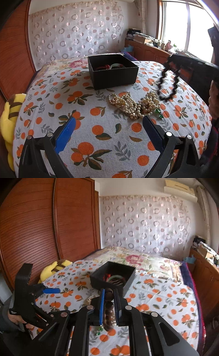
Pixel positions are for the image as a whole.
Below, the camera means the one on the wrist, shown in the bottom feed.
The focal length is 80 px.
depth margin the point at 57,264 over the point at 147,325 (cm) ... 54
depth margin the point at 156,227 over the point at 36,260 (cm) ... 91
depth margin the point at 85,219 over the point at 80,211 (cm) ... 14
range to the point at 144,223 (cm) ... 164
